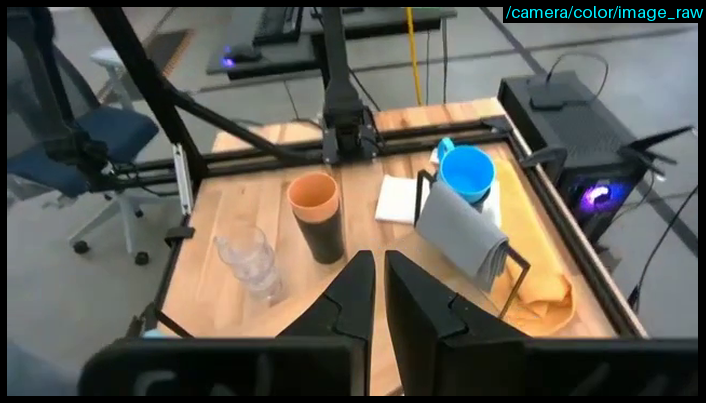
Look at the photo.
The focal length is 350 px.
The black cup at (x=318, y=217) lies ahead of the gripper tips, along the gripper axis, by 400 millimeters.
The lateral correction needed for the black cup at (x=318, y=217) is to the left.
